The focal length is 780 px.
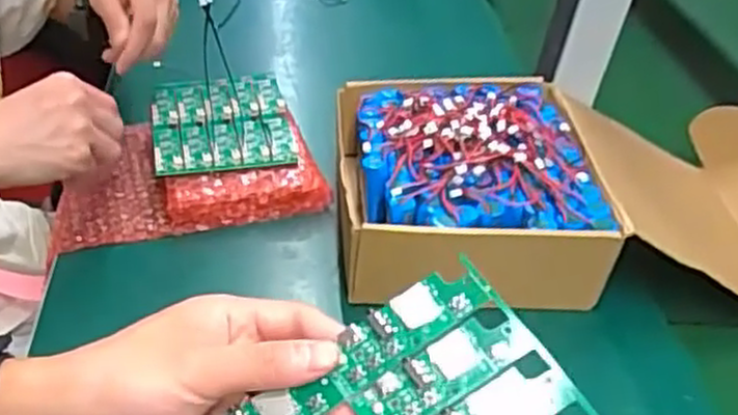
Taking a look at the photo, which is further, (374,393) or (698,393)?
(698,393)

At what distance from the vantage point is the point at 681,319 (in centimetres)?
59.8

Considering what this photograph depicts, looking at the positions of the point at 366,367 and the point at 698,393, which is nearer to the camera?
the point at 366,367

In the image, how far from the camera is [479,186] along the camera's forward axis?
57.8 centimetres

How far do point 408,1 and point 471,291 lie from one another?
76.2 centimetres

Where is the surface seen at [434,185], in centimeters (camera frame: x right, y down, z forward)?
(4.0, -1.3, 57.0)

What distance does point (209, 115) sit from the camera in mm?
693

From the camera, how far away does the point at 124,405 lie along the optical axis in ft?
0.974

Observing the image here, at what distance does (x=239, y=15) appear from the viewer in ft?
3.200

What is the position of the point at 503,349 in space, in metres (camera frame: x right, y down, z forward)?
(0.050, 0.057, 0.323)

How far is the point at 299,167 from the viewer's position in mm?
654

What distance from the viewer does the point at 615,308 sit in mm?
584

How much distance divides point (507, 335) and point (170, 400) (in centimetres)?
13.6

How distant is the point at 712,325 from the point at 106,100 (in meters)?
0.462

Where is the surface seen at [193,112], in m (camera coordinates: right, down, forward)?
(-0.159, -0.085, 0.693)

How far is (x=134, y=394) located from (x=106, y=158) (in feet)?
1.072

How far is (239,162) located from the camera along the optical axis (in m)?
0.646

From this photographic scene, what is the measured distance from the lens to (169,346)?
31.6 cm

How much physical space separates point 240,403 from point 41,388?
0.280 ft

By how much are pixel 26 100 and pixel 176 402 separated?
32.9 cm
